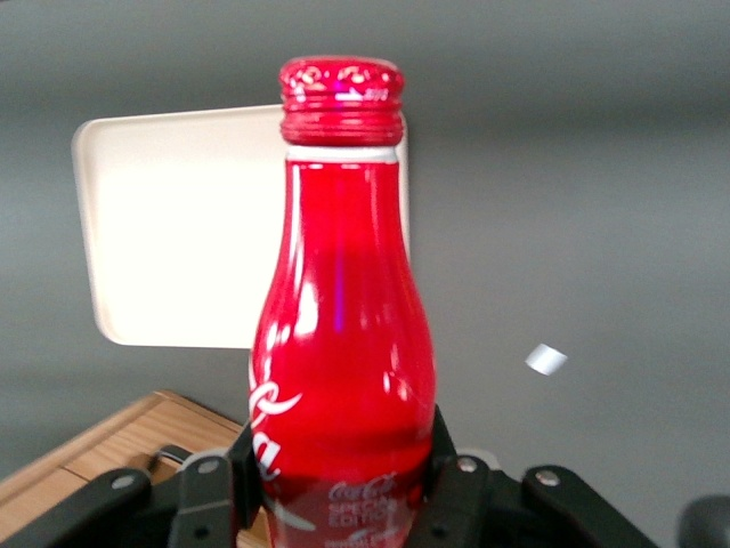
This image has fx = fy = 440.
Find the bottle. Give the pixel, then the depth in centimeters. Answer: (343, 344), 11cm
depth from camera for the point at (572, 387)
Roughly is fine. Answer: 46cm
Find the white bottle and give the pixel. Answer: I can't see the white bottle here.
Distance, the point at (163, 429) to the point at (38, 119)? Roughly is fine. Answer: 39cm
